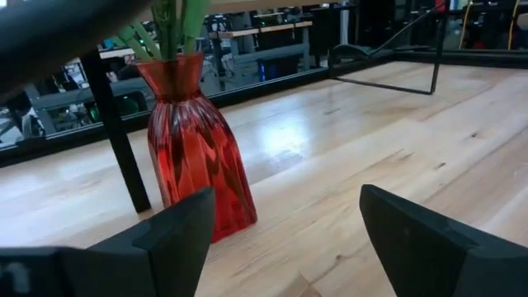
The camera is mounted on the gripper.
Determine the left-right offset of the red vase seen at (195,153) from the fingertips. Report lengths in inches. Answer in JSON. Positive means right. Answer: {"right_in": -1.9}
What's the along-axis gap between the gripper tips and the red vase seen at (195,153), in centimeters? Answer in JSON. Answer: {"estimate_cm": 3.9}
